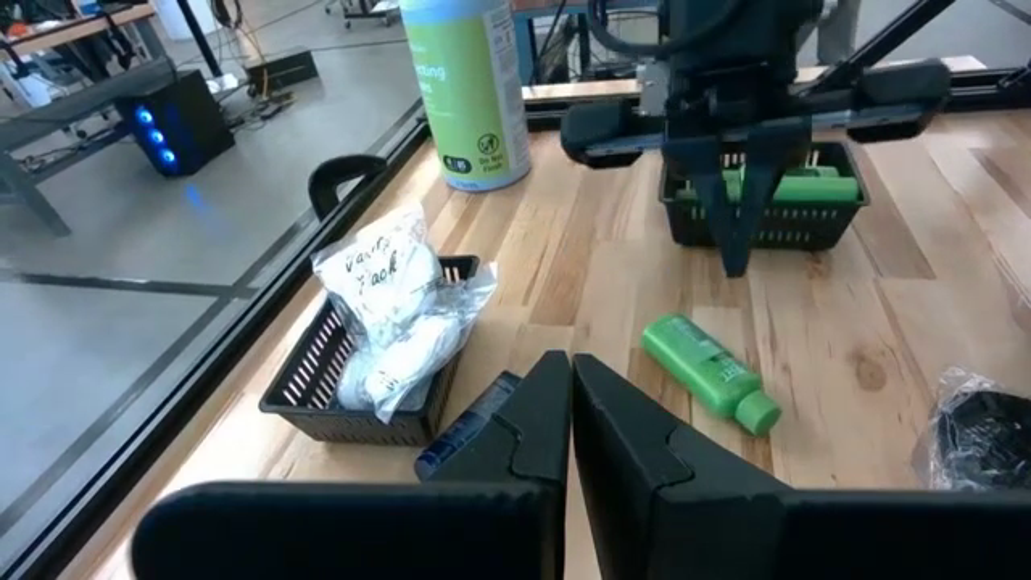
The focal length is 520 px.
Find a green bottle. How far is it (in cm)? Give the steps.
Pixel: (709, 369)
Edge pixels: (651, 322), (772, 426)
Apparent span = sqrt((772 - 651)^2 + (426 - 322)^2) = 160 px
Real span: about 10.2 cm
Depth = focal length * real span / apparent span = 520 * 10.2 / 160 = 33.1 cm
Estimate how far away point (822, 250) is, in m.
0.439
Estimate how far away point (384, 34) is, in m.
5.197
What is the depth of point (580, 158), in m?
0.326
